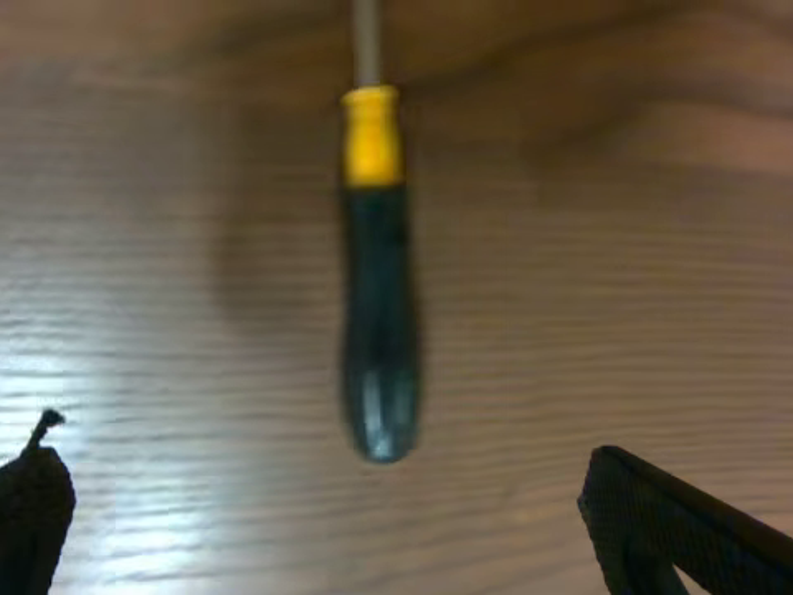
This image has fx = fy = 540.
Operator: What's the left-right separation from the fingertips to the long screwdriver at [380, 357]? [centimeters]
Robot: Right by 1.6cm
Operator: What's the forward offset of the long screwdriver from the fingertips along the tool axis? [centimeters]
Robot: 5.3cm
